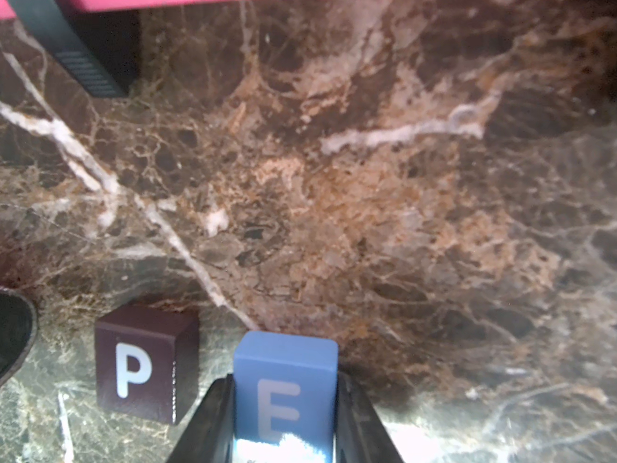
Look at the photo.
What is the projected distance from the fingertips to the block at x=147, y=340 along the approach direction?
Looks like 1.0 cm.
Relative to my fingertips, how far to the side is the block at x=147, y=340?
Probably 4.3 cm to the left.
